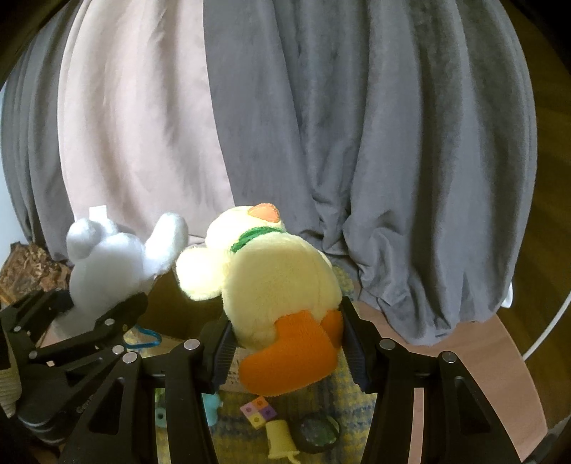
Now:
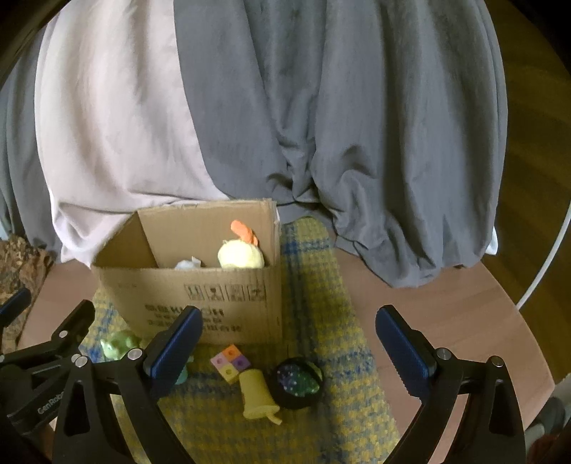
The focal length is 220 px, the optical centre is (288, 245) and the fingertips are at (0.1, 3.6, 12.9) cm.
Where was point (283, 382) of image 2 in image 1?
[305, 435]
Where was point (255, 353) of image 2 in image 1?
[280, 402]
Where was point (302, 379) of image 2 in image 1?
[322, 432]
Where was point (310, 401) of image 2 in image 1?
[326, 448]
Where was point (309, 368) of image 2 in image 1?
[329, 422]
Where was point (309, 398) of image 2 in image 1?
[326, 446]
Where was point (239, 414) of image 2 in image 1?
[264, 454]
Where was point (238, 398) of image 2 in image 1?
[262, 441]
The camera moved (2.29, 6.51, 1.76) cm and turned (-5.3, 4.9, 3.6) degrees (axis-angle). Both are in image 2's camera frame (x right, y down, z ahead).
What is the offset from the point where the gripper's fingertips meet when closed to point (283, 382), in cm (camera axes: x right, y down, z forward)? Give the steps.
Match in image 1: (305, 435)
Lens distortion: too large to triangulate
Depth by eye ~ 19.3 cm
Right of the camera ~ -0.5 cm
Down from the camera ~ 14.0 cm
From the fingertips = (right, down, depth) - fingertips = (-0.5, 14.0, 19.3) - (0.1, 3.6, 12.9) = (-0.6, 10.4, 6.4) cm
Between the fingers? no
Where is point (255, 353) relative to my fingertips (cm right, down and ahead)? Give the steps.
Match in image 1: (280, 402)
Lens distortion: too large to triangulate
Depth by eye ~ 27.1 cm
Right of the camera ~ -4.4 cm
Down from the camera ~ 14.6 cm
From the fingertips = (right, down, depth) - fingertips = (-4.4, 14.6, 27.1) - (0.1, 3.6, 12.9) = (-4.5, 11.0, 14.2) cm
Between the fingers? no
